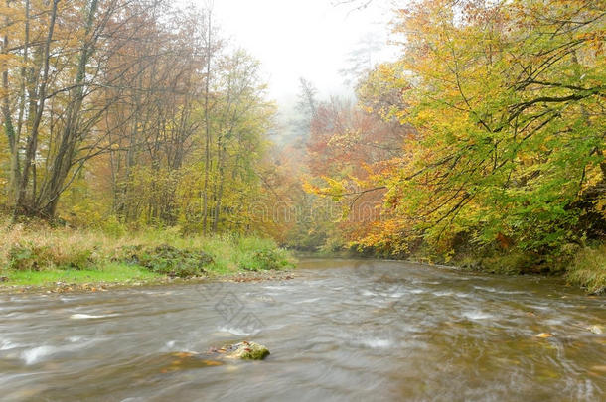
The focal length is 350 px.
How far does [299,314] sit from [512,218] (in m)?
5.50

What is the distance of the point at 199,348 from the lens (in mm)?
3598

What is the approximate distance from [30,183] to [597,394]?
69.6 ft

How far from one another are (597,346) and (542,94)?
4.60m

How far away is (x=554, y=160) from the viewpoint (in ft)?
20.0

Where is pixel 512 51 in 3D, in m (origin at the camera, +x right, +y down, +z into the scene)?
(3.41, -2.45, 5.79)

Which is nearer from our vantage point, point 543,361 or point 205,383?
point 205,383

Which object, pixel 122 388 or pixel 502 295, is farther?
pixel 502 295

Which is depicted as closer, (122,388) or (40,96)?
(122,388)

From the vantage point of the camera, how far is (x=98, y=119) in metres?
15.3

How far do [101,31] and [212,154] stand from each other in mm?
7962

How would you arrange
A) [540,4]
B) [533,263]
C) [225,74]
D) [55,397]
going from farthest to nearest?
[225,74] → [533,263] → [540,4] → [55,397]

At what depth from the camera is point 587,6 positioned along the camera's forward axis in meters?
5.34

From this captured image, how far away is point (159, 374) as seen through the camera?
287cm

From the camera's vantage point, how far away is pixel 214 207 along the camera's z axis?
19031mm

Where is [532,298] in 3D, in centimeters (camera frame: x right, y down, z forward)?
(450, 190, 693)

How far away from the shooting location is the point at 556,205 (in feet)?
23.4

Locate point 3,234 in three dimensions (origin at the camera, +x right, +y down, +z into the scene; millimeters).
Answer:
(-7056, 796, 8352)

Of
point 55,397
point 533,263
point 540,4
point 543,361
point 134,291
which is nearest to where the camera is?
point 55,397

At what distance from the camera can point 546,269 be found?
11.0m

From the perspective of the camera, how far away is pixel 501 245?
1368 cm

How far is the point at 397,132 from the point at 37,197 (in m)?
17.2

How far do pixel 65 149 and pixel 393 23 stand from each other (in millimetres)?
13139
